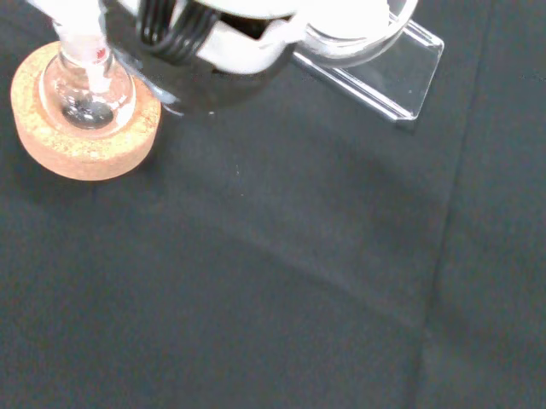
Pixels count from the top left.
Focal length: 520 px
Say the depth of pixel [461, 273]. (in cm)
36.9 centimeters
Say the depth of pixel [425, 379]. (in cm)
32.9 centimeters
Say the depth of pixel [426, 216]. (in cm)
37.8 centimeters
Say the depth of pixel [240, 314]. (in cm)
30.3 centimeters
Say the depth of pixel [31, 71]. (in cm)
28.2 centimeters
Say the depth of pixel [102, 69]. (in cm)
26.0 centimeters
